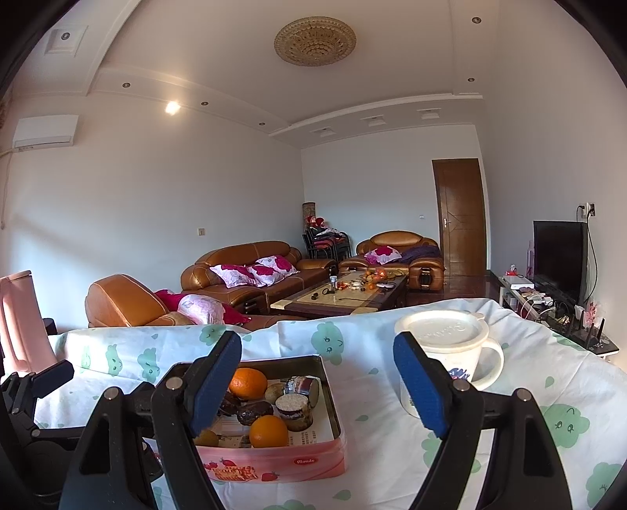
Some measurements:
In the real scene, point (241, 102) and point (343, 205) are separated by 106.3 in, point to point.
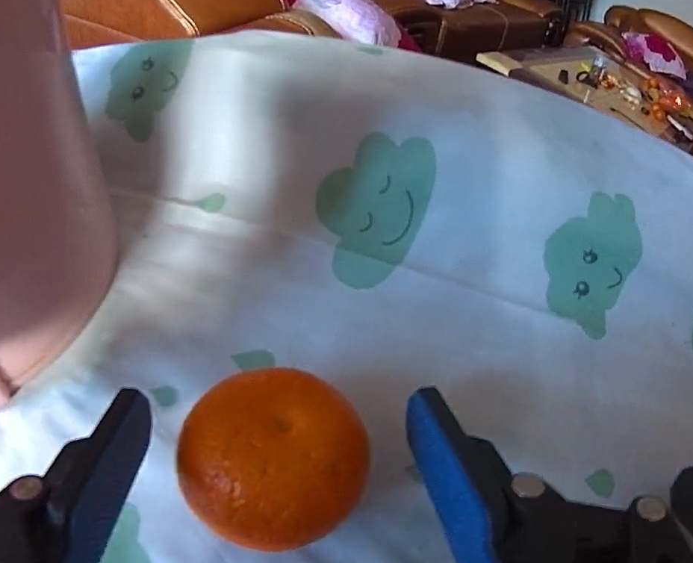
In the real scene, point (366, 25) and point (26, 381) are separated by 45.3 in, point to point.
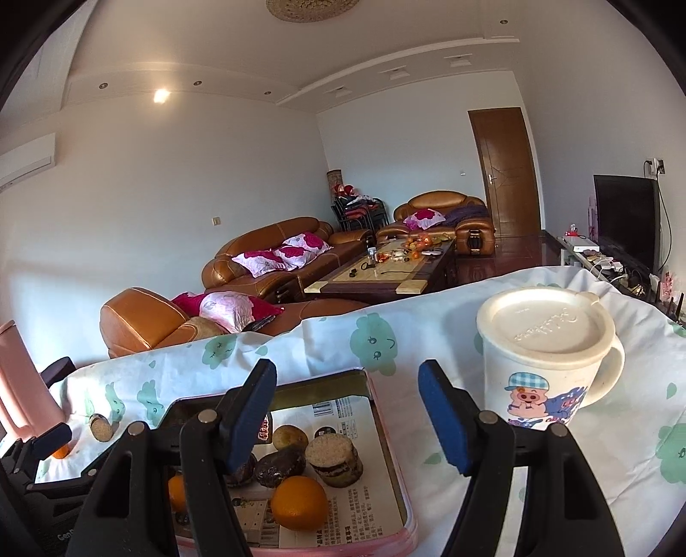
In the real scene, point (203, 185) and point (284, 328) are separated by 85.1 in, point to point.
